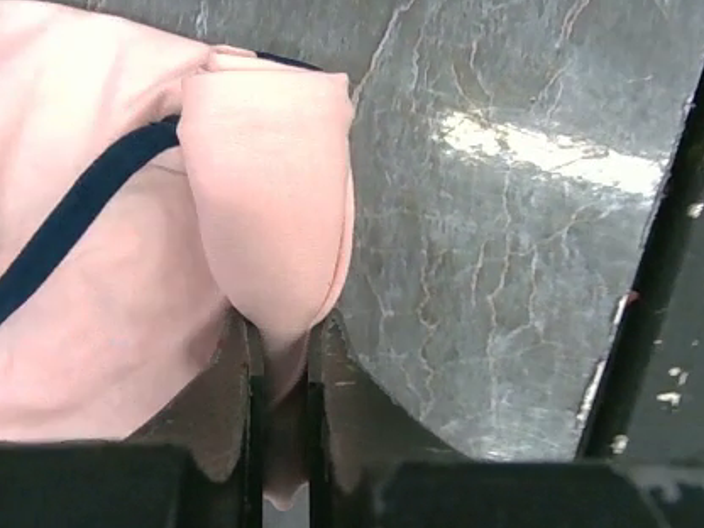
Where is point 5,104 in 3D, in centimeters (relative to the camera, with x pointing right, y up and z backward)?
(-8.1, 3.7, -14.8)

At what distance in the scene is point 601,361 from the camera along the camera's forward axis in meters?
0.152

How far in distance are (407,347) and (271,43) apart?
0.079 metres

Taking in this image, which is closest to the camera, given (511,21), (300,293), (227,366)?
(227,366)

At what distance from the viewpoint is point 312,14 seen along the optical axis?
15.4cm

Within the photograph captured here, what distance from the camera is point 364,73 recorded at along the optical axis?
6.06 inches

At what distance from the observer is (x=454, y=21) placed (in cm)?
15.2

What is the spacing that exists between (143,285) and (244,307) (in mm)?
31

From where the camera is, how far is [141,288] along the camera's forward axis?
0.148 m

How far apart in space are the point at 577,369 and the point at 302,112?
0.274 feet

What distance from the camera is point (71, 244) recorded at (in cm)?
14.8

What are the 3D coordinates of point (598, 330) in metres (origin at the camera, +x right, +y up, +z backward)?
(0.054, -0.015, -0.152)

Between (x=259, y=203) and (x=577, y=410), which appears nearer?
(x=259, y=203)

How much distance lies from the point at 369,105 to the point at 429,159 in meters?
0.019

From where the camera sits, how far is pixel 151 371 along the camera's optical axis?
0.149m

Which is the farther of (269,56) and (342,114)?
(269,56)

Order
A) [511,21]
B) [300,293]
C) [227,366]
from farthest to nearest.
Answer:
1. [511,21]
2. [300,293]
3. [227,366]

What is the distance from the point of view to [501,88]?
0.151 meters

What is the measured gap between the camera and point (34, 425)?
15.3 cm

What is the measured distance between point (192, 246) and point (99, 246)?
22mm

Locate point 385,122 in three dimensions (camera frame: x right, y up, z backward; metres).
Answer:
(0.007, 0.033, -0.154)

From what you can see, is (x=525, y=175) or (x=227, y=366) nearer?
(x=227, y=366)

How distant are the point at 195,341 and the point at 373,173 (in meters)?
0.056
